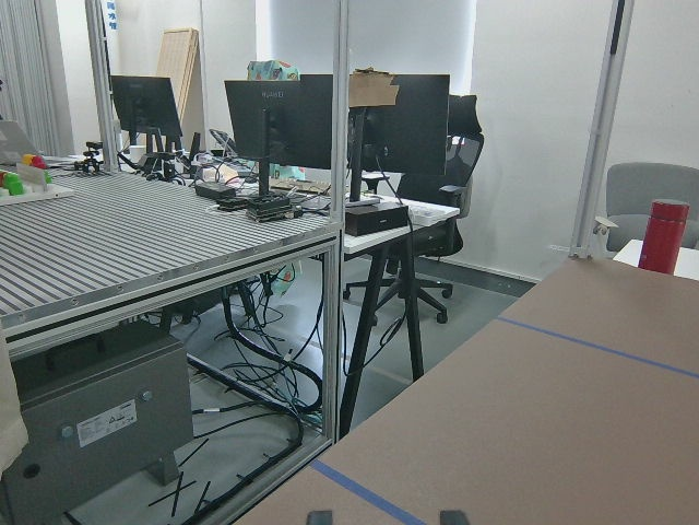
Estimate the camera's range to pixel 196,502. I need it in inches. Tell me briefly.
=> Pixel 196,502 lies at roughly 53.2 in from the camera.
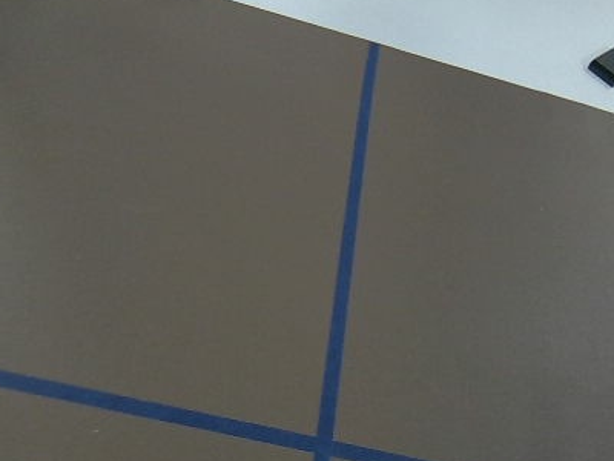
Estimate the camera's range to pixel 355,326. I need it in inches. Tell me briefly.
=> Pixel 355,326 lies at roughly 18.3 in from the camera.
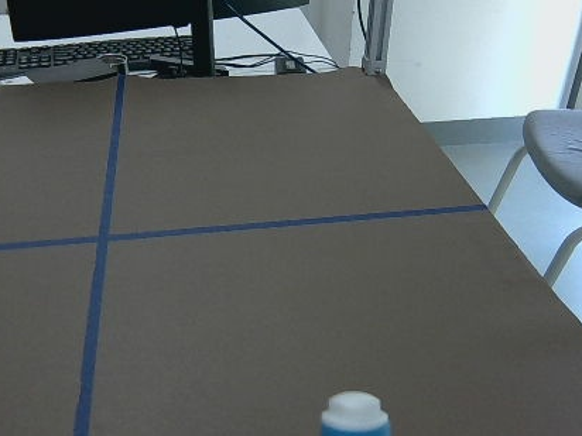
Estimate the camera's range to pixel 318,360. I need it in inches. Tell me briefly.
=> Pixel 318,360 lies at roughly 20.4 in from the camera.
